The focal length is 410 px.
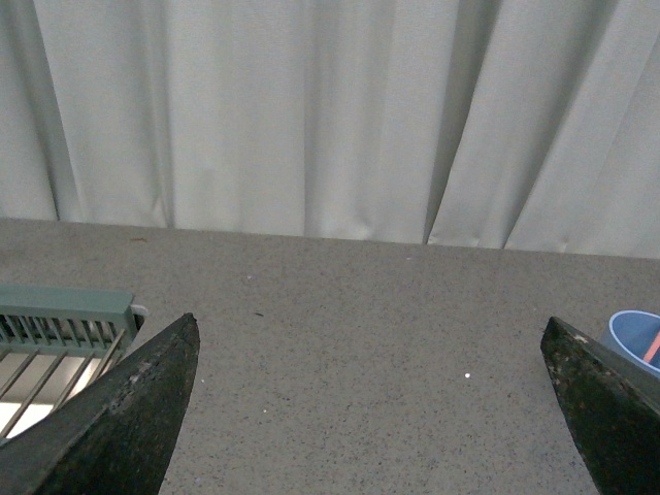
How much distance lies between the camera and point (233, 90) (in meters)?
0.537

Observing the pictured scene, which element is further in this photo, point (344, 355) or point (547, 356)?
point (344, 355)

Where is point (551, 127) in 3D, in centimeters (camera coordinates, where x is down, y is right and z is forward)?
(-17.5, 30.5, 56.2)

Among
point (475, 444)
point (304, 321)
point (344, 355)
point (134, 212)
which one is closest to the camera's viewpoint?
point (475, 444)

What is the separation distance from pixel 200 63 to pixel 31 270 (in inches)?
14.16

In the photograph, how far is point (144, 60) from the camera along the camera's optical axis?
53.0cm

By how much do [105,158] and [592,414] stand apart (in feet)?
2.156

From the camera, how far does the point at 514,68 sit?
50.6 cm

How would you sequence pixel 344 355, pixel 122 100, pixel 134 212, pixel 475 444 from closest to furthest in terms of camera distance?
pixel 475 444
pixel 344 355
pixel 122 100
pixel 134 212

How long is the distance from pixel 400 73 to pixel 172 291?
0.403m

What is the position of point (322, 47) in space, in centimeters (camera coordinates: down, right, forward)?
(-25.9, -0.9, 51.5)

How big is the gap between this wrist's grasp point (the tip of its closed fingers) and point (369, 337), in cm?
39.1

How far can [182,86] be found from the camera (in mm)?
534

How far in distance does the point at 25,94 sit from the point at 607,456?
71.0 cm

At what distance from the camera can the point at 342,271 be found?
0.589 meters

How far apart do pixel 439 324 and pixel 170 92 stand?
46.0 centimetres

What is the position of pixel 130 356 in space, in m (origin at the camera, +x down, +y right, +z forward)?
(0.020, -0.039, 0.081)

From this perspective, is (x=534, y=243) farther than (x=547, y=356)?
Yes

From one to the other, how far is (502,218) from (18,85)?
71.4 cm

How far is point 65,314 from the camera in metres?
0.472

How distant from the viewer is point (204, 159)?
59.5 centimetres

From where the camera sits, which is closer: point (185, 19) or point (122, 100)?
point (185, 19)

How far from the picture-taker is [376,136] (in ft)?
1.873

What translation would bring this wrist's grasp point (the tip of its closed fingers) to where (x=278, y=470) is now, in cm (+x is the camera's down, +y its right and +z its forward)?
(16.2, -5.2, 24.4)

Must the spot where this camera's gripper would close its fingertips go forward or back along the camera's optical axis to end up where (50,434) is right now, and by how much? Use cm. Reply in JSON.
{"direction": "back", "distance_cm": 4.0}

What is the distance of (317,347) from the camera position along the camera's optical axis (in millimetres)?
465

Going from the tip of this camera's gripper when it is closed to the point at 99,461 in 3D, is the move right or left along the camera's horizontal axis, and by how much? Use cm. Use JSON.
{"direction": "left", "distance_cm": 4.5}
